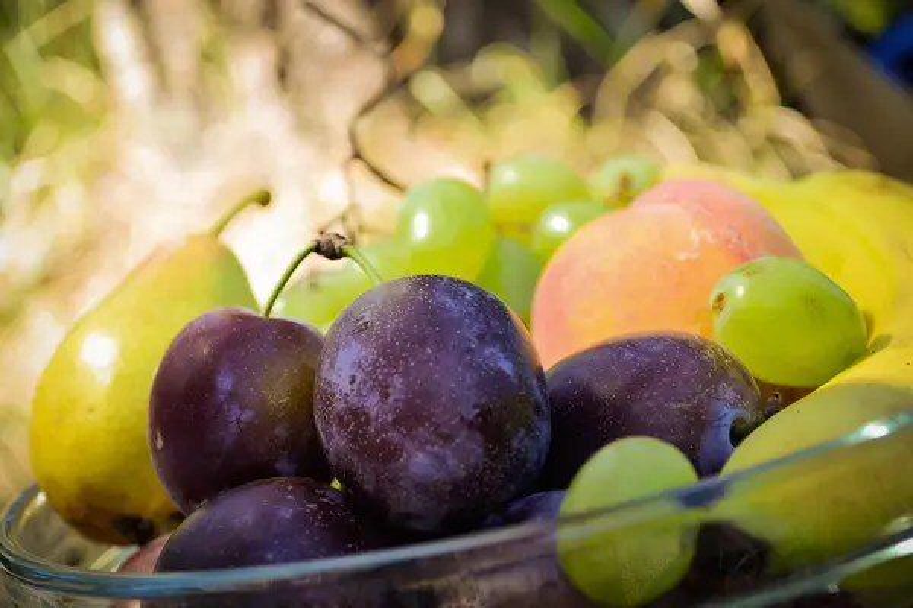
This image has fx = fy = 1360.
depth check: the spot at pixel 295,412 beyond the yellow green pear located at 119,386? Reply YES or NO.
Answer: NO
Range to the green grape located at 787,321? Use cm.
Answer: 26.3 cm
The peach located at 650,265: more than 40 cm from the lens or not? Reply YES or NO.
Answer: NO
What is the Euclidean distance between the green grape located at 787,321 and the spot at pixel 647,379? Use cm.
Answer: 4.2 cm
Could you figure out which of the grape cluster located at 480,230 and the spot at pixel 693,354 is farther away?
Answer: the grape cluster located at 480,230
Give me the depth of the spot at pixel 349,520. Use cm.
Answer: 22.1 cm
